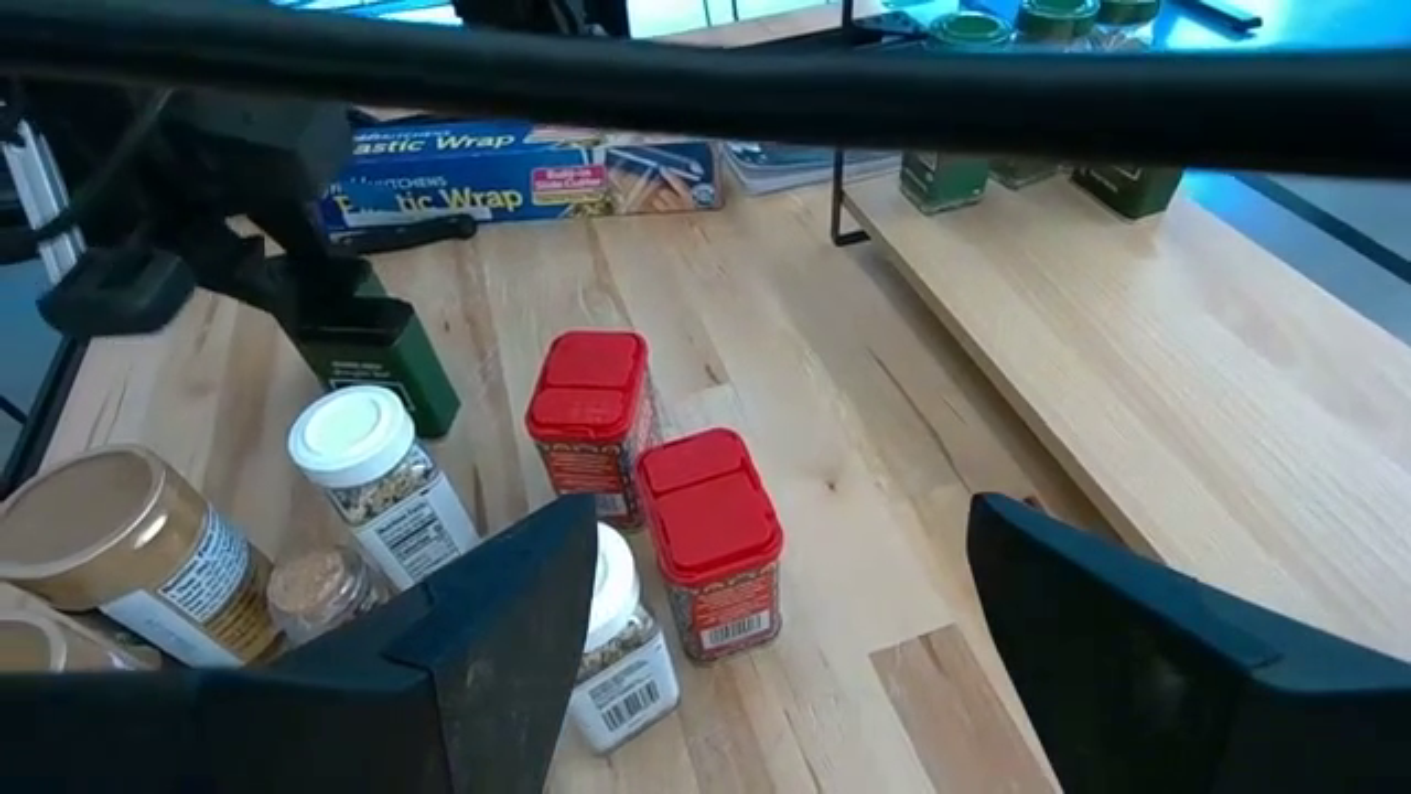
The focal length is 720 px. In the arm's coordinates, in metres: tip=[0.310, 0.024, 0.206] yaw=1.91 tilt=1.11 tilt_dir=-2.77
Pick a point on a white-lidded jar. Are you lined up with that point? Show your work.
White-lidded jar: pixel (360, 455)
Where the gripper would land if it went straight down: below the picture
Gap right in the picture ≈ -0.155 m
Gap up in the picture ≈ 0.110 m
Picture right, in the arm's axes = (cos(yaw), sin(yaw)) = (cos(1.91), sin(1.91)) = (-0.333, 0.943)
Picture up, in the arm's axes = (-sin(yaw), cos(yaw)) = (-0.943, -0.333)
Move = gap right * picture right + gap up * picture up = -0.155 * (-0.333, 0.943) + 0.110 * (-0.943, -0.333) = (-0.052, -0.183) m
Goal = tip + move = (0.310, 0.024) + (-0.052, -0.183) = (0.258, -0.159) m
Length of the move = sqrt((-0.052)^2 + (-0.183)^2) = 0.190 m
Lined up (within 0.02 m)? 0.190 >= 0.02, so no
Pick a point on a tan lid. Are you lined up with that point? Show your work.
Tan lid: pixel (104, 517)
Where the gripper would land if it went straight down: below the picture
Gap right in the picture ≈ -0.239 m
Gap up in the picture ≈ 0.082 m
Picture right, in the arm's axes = (cos(yaw), sin(yaw)) = (cos(1.91), sin(1.91)) = (-0.333, 0.943)
Picture up, in the arm's axes = (-sin(yaw), cos(yaw)) = (-0.943, -0.333)
Move = gap right * picture right + gap up * picture up = -0.239 * (-0.333, 0.943) + 0.082 * (-0.943, -0.333) = (0.002, -0.253) m
Goal = tip + move = (0.310, 0.024) + (0.002, -0.253) = (0.312, -0.229) m
Length of the move = sqrt(0.002^2 + (-0.253)^2) = 0.253 m
Lined up (within 0.02 m)? 0.253 >= 0.02, so no
